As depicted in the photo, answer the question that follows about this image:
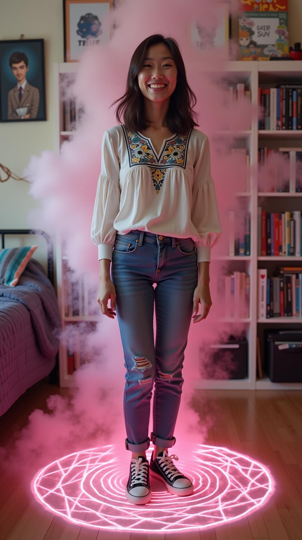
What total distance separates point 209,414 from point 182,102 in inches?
54.2

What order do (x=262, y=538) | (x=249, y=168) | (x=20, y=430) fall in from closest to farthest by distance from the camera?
(x=262, y=538) → (x=20, y=430) → (x=249, y=168)

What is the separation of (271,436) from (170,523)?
28.7 inches

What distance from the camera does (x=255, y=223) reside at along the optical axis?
101 inches

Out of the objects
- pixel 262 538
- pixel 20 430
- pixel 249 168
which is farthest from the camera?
pixel 249 168

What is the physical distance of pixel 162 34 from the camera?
80.2 inches

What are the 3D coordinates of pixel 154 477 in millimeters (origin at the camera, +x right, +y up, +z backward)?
(12, -690, -1668)

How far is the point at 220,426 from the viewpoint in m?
2.11

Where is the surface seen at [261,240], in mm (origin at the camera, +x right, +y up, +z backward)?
(587, 159, -2669)

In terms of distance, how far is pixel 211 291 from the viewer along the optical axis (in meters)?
2.40

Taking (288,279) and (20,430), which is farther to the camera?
(288,279)

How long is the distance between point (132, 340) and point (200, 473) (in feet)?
1.85

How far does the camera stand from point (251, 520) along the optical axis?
1416 millimetres

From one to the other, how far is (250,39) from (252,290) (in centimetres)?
131

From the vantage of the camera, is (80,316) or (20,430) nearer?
(20,430)

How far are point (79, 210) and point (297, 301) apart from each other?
1.28m

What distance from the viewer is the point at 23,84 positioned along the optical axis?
110 inches

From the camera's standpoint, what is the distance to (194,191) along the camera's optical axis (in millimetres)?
1543

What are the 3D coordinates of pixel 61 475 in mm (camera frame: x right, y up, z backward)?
(-302, -691, -1685)

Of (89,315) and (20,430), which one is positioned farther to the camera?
(89,315)

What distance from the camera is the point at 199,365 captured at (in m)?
2.68

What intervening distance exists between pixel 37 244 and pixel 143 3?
4.60 feet

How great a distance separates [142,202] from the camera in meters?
1.42
